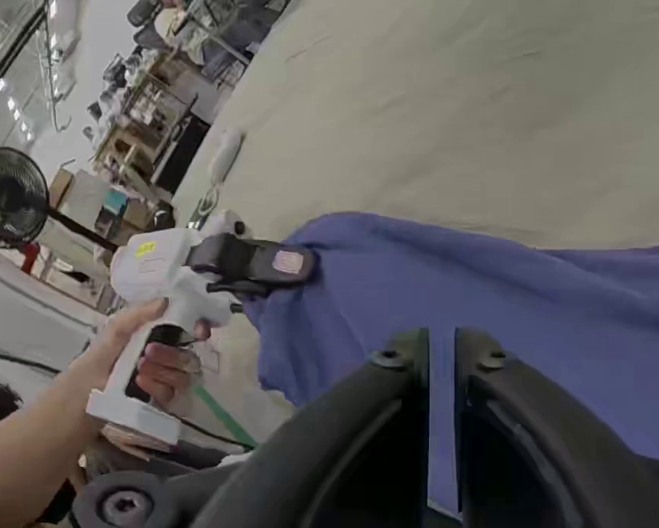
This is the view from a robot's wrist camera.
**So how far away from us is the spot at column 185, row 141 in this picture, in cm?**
That's 199.9cm.

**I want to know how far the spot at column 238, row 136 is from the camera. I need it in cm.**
Roughly 85.5cm from the viewpoint.

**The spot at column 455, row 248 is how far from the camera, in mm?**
Roughly 286mm from the viewpoint.

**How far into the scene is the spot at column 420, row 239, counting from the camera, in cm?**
31.3cm from the camera.

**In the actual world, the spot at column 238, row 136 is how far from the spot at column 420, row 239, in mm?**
That's roughly 642mm.

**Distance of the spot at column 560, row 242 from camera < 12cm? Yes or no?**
no

